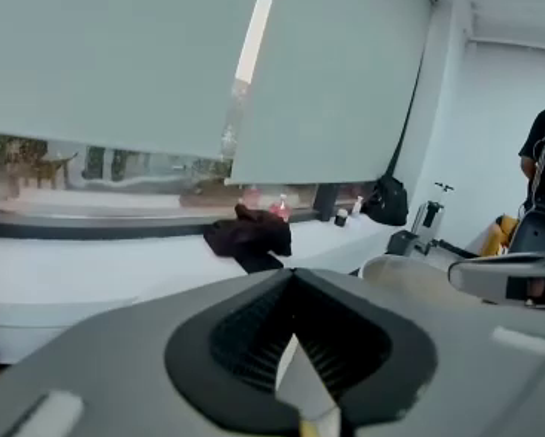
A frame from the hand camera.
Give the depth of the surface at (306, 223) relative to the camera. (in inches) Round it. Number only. 55
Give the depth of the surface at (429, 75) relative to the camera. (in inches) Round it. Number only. 59
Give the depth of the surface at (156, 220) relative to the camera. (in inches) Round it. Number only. 34
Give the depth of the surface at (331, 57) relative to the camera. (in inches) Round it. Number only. 34
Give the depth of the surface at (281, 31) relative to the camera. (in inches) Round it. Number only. 26
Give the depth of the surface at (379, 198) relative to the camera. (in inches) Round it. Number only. 68
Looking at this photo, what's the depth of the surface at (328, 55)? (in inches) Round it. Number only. 33
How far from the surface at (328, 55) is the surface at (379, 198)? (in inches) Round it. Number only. 49
